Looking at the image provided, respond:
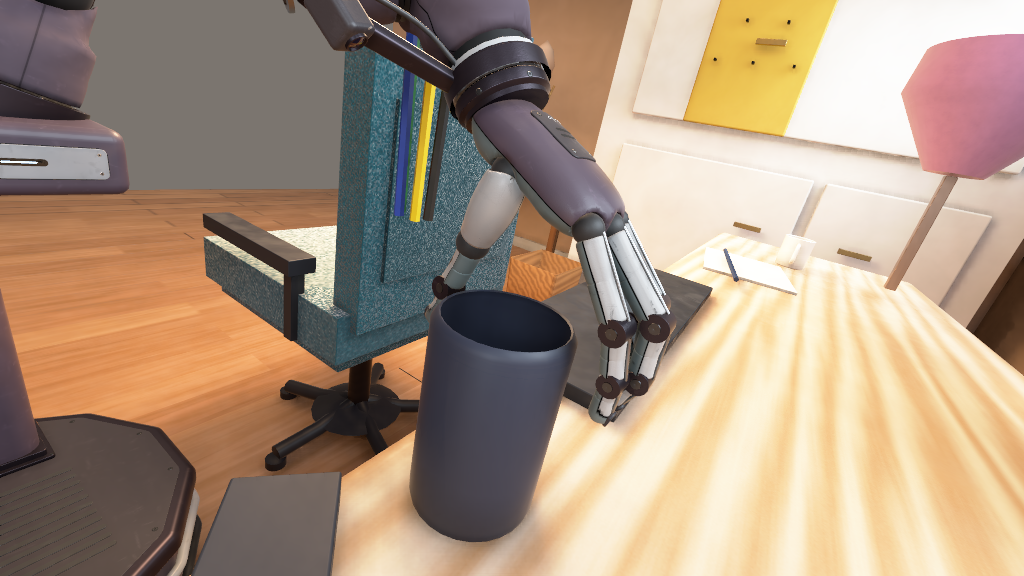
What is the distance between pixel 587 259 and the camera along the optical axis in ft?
0.696

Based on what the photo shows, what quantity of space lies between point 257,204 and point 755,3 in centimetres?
371.2

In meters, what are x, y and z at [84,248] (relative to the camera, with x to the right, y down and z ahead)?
(-2.226, -0.206, 2.180)

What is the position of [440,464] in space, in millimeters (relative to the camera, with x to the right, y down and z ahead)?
(-42, 103, 244)

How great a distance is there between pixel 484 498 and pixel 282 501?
113mm

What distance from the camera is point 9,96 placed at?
45.4 centimetres

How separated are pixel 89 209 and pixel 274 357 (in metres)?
2.219

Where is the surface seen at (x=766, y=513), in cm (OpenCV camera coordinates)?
(20.1, 17.8, 33.1)

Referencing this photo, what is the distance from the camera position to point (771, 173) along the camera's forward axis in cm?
213.4

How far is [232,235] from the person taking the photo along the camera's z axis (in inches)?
36.73

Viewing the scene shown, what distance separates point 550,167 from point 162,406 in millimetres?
1607

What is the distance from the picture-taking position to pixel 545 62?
0.242 metres

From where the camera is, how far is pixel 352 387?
1.322 metres

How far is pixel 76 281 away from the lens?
6.136ft

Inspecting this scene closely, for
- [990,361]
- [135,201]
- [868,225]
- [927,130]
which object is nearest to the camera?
[990,361]

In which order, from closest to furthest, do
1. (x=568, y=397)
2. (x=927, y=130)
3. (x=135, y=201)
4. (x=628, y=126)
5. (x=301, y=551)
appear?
1. (x=301, y=551)
2. (x=568, y=397)
3. (x=927, y=130)
4. (x=628, y=126)
5. (x=135, y=201)

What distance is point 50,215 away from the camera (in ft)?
8.160

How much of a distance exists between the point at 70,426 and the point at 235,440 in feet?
1.350

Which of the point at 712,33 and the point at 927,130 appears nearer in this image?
the point at 927,130

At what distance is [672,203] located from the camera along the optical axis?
2420mm

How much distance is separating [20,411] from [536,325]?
1.025m

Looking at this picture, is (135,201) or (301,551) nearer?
(301,551)

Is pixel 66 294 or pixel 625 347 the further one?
pixel 66 294
